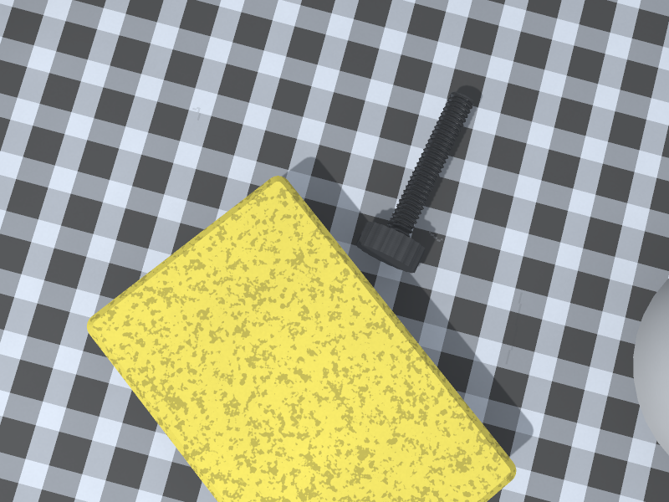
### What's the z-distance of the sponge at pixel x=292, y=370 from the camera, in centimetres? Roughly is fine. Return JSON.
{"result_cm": 25}

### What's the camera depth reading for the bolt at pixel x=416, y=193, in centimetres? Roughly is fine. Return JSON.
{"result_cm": 27}

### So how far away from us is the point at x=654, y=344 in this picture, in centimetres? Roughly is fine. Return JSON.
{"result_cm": 27}

